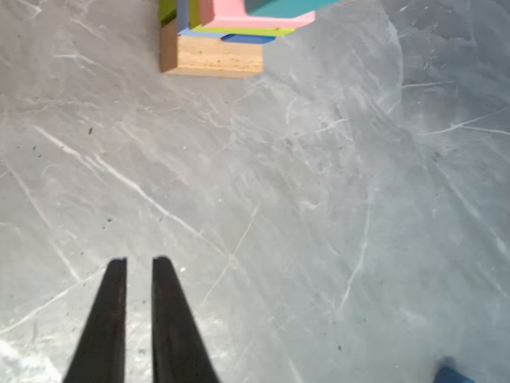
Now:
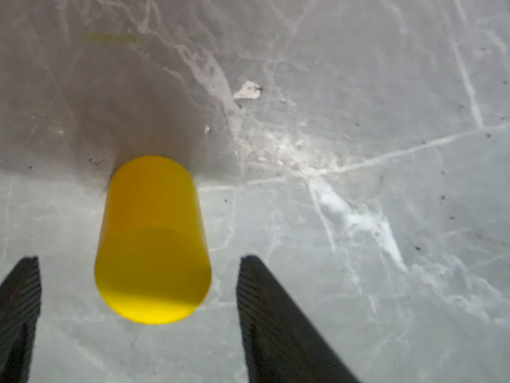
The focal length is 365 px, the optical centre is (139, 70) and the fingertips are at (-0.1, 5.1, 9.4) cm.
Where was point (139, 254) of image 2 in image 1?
out of view
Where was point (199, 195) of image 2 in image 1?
out of view
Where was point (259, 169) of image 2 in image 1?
out of view
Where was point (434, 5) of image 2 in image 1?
[35, 223]
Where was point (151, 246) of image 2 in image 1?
out of view
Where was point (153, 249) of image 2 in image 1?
out of view
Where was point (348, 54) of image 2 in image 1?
out of view
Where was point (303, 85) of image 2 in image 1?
out of view
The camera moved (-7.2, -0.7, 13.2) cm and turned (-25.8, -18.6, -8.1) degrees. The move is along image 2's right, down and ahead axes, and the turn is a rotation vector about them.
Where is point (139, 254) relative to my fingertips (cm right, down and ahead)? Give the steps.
Match in image 1: out of view, so can't triangulate
Depth by eye ≈ 9.1 cm
Right of the camera ≈ 0.0 cm
Down from the camera ≈ 4.3 cm
Offset = (right, down, depth) - fingertips = (0.0, 4.3, 9.1) - (-0.1, 5.1, 9.4) = (0.1, -0.8, -0.3) cm
If I closed now, would that point be between the fingertips? yes
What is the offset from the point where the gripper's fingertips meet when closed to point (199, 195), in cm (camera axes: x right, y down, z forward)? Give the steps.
Match in image 1: out of view, so can't triangulate
Depth by eye ≈ 12.1 cm
Right of the camera ≈ 2.0 cm
Down from the camera ≈ 3.9 cm
Offset = (right, down, depth) - fingertips = (2.0, 3.9, 12.1) - (-0.1, 5.1, 9.4) = (2.1, -1.2, 2.7) cm
If I closed now, would that point be between the fingertips? no
